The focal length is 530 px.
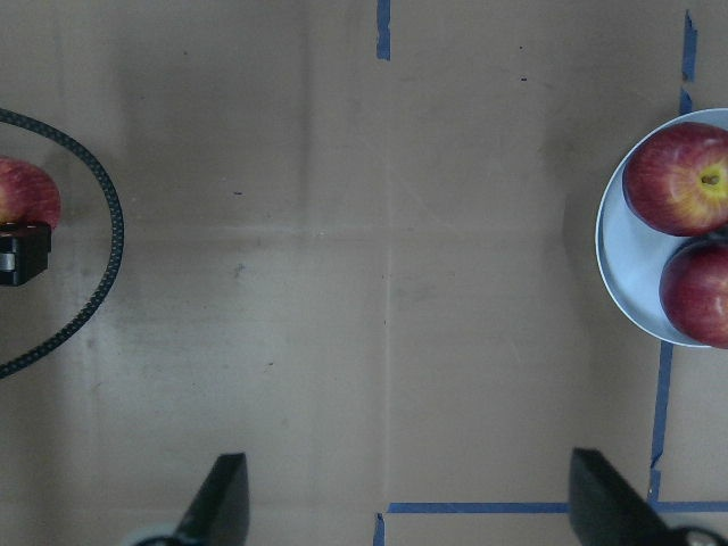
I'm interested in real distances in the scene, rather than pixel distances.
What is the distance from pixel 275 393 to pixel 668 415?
33.1cm

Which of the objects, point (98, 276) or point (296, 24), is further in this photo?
point (98, 276)

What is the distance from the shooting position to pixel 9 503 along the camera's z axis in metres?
0.46

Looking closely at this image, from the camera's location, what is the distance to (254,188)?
1.373ft

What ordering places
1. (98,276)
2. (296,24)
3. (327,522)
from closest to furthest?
(296,24) → (98,276) → (327,522)

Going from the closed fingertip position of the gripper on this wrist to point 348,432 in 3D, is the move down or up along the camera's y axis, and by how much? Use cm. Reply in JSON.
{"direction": "down", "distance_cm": 7.6}

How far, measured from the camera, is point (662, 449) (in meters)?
0.45

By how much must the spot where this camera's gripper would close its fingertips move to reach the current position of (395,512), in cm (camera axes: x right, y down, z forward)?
(1.4, 14.9, 29.8)

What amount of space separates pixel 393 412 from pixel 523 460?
120 millimetres

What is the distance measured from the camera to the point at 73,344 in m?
0.44

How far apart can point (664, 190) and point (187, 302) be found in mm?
363

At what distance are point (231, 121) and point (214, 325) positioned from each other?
165mm

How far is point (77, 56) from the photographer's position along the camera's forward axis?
404mm

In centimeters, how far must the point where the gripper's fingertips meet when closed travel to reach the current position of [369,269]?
27.4

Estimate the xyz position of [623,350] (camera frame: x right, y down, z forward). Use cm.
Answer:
(21.3, 6.3, 43.6)

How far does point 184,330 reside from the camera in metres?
0.43

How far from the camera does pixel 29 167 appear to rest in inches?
14.64

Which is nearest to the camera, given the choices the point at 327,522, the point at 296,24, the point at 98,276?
the point at 296,24

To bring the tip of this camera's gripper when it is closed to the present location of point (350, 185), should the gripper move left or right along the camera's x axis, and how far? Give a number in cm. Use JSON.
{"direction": "left", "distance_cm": 2.4}

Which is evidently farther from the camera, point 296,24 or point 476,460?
point 476,460

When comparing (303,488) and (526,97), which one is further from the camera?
(303,488)

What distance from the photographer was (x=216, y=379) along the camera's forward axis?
1.447 feet

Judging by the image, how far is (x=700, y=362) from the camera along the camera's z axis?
0.44 meters

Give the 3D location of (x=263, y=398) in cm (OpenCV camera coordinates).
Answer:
(-8.6, 10.4, 44.4)

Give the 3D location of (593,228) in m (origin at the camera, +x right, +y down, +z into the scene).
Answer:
(0.181, -0.037, 0.420)

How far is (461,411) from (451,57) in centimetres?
28.4

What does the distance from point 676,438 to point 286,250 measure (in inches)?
14.37
